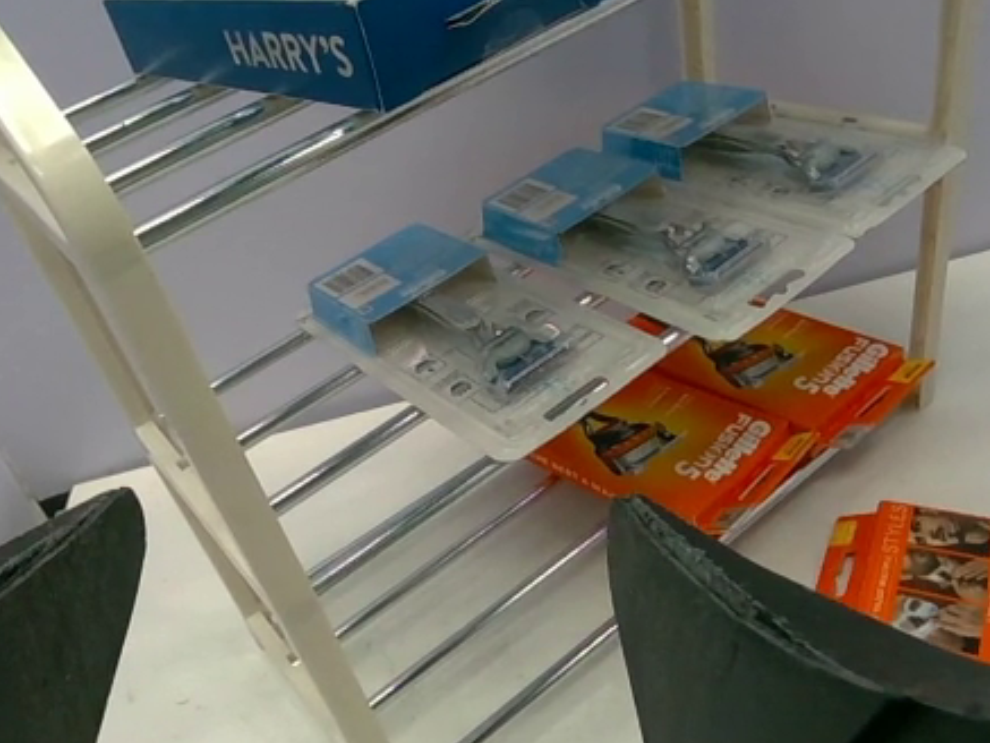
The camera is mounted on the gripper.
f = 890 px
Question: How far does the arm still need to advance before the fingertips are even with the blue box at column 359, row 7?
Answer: About 0.17 m.

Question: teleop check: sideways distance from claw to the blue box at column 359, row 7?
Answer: Left: 0.01 m.

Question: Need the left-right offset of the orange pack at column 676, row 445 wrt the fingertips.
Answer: Right: 0.17 m.

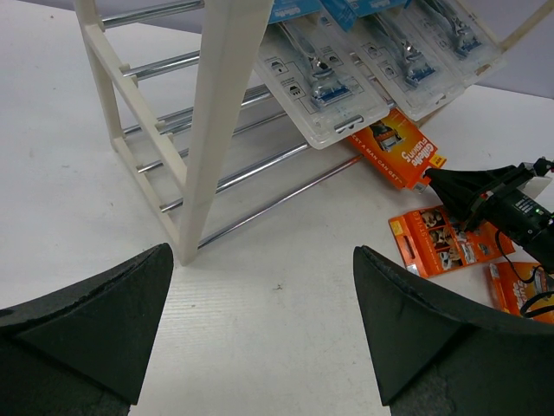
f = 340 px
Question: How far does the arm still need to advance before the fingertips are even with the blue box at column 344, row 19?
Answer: About 0.29 m.

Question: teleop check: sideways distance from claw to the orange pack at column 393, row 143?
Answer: Right: 0.18 m.

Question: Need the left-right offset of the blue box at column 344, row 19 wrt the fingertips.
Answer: Right: 0.07 m.

